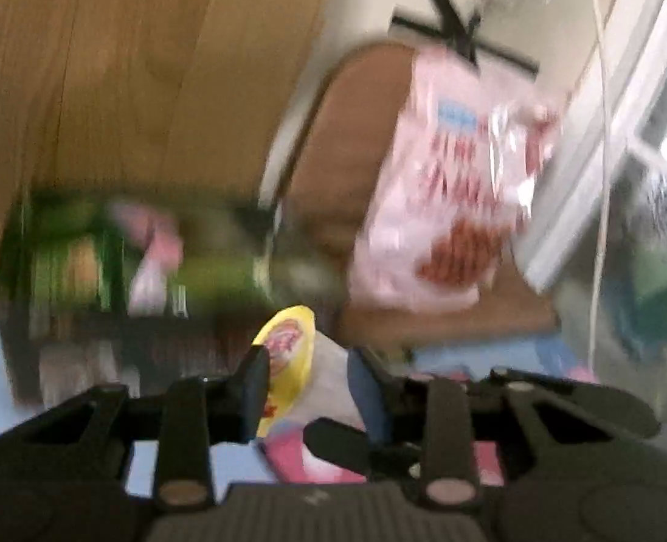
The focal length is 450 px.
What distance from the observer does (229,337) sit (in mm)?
246

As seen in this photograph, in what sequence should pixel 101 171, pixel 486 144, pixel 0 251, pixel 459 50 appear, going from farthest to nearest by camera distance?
pixel 459 50 → pixel 486 144 → pixel 101 171 → pixel 0 251

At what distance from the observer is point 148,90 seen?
11.37 inches

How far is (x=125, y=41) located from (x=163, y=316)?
19.0 centimetres

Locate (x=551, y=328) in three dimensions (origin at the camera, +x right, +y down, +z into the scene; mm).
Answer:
(262, 71, 498)

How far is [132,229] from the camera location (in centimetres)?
30.2

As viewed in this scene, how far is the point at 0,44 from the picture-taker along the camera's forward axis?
209 millimetres

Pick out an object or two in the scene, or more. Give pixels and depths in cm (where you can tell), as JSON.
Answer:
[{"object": "brown cushion", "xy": [342, 137], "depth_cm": 38.9}, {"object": "dark box", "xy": [135, 320], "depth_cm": 21.0}, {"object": "clear jelly cup", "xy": [290, 345]}]

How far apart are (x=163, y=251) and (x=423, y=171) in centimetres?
21.0

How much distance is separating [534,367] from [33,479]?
453mm

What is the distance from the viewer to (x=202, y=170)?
363 mm

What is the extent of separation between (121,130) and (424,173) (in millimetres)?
239

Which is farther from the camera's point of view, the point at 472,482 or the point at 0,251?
the point at 0,251

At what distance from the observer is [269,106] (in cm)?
34.5

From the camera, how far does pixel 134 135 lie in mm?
310

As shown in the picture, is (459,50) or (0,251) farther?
(459,50)

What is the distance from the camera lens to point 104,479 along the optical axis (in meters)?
0.06

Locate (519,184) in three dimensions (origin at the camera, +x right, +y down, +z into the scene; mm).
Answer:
(181, -82, 408)
